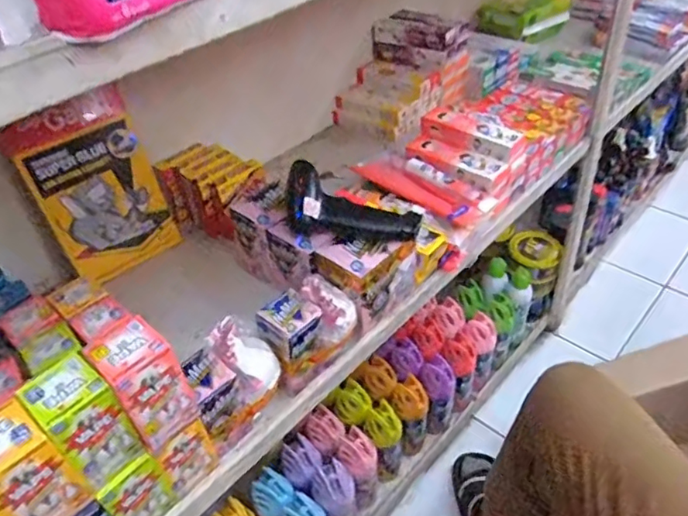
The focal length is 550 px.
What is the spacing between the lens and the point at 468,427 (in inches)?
42.37

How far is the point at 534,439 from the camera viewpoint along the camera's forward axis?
59.1cm

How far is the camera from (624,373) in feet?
3.372

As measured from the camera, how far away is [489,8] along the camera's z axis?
1.183m

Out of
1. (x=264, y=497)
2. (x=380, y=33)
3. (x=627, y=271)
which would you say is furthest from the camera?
(x=627, y=271)

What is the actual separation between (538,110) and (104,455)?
2.617ft

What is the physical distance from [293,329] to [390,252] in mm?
146

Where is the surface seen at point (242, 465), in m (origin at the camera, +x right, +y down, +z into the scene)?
(-0.105, 0.215, 0.575)

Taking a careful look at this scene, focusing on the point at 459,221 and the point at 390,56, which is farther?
the point at 390,56

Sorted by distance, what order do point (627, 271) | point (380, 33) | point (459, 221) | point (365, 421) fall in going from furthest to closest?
point (627, 271), point (380, 33), point (365, 421), point (459, 221)

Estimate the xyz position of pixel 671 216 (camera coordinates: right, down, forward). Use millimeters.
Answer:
(881, -112, 1491)

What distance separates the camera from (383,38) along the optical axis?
102.0cm

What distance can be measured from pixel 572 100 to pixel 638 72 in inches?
9.47

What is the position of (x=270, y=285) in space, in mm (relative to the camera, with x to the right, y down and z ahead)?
(-97, 36, 732)

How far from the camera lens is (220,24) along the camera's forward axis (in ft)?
1.119

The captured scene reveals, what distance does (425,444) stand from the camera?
3.349 feet

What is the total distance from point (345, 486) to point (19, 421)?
56.7 centimetres

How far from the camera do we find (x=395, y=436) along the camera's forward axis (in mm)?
896

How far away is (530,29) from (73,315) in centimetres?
108.0

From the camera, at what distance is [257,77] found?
1852 millimetres

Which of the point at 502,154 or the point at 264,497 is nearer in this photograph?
the point at 502,154

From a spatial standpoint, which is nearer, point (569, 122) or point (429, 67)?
point (569, 122)

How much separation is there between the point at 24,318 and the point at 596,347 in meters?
1.263
